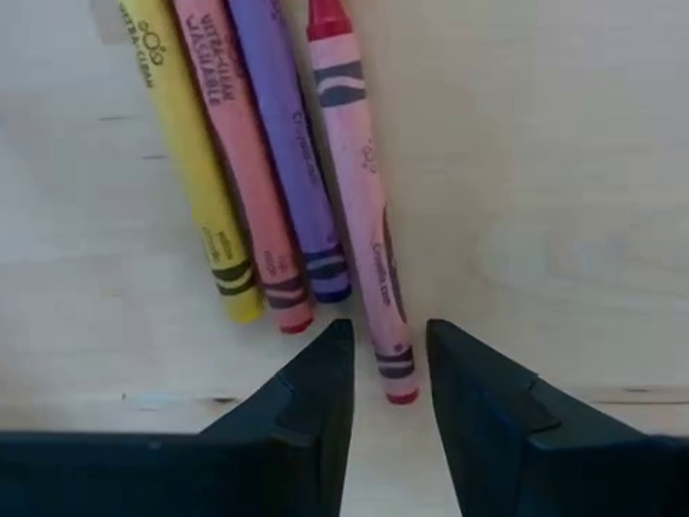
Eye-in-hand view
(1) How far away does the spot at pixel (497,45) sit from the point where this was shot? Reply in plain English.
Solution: The camera sees the spot at pixel (497,45) at a depth of 8.2 centimeters.
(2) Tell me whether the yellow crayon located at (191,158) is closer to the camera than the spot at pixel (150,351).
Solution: yes
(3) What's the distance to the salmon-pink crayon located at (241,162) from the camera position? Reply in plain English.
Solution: Looking through the camera, the salmon-pink crayon located at (241,162) is about 9.3 centimeters away.
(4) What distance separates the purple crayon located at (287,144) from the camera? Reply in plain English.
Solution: From where the picture was taken, the purple crayon located at (287,144) is about 8.8 centimeters away.
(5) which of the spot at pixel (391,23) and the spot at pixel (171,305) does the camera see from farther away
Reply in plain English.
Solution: As for the spot at pixel (391,23) and the spot at pixel (171,305), the farther away is the spot at pixel (171,305).
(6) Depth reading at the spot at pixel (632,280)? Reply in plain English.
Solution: The spot at pixel (632,280) appears at a camera distance of 9.8 centimeters.
